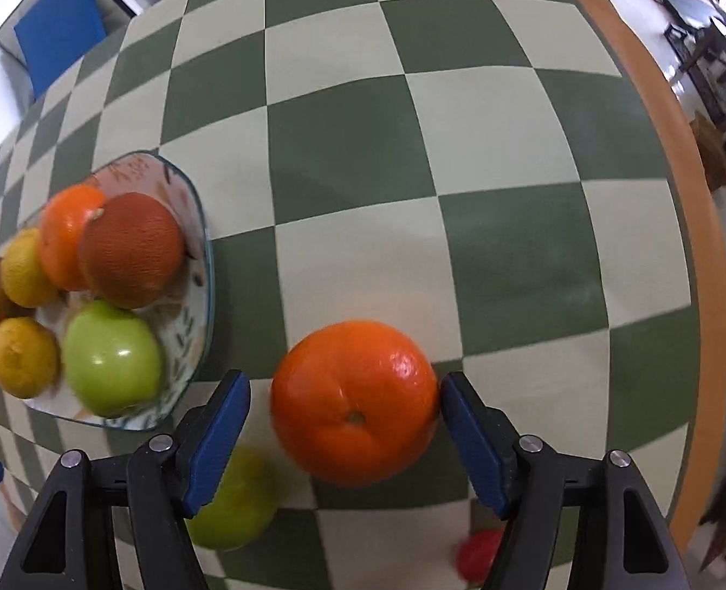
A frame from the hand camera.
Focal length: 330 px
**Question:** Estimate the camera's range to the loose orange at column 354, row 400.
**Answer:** 0.106 m

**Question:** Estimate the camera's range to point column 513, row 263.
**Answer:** 0.140 m

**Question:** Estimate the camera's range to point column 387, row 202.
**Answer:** 0.149 m

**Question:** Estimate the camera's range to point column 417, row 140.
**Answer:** 0.148 m

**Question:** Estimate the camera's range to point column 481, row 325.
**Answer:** 0.141 m

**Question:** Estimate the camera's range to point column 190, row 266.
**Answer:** 0.145 m

